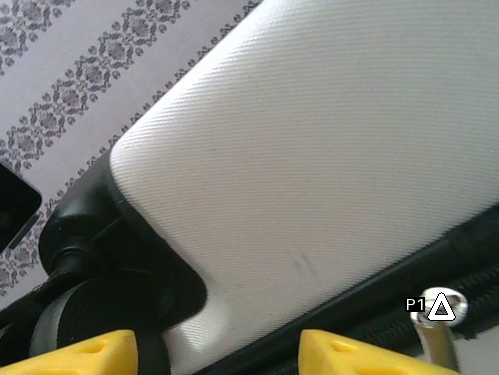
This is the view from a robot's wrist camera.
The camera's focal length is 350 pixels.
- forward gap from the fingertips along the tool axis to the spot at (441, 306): 12 millimetres
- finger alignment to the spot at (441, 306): right: 67 millimetres, up: 3 millimetres
